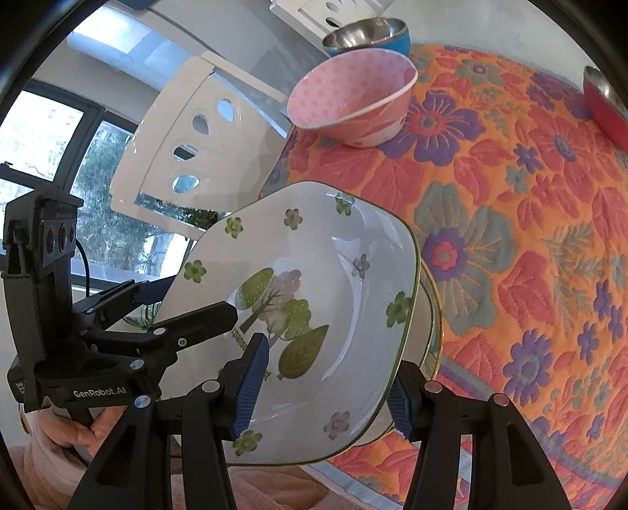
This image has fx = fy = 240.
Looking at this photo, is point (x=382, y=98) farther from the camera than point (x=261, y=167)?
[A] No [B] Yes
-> [A]
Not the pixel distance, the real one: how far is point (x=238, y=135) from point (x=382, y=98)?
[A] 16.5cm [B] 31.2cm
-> [B]
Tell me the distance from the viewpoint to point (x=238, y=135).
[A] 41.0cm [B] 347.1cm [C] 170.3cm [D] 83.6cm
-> [A]
